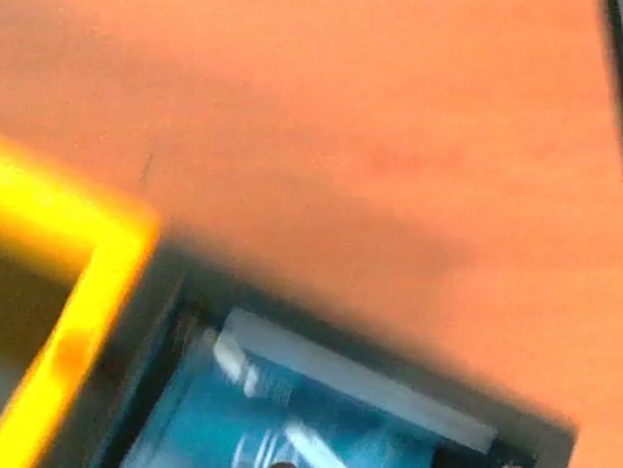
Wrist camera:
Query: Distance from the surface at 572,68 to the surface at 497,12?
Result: About 43 mm.
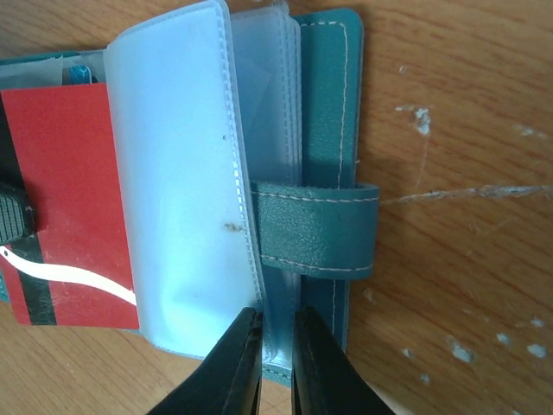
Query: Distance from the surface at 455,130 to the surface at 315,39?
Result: About 39 mm.
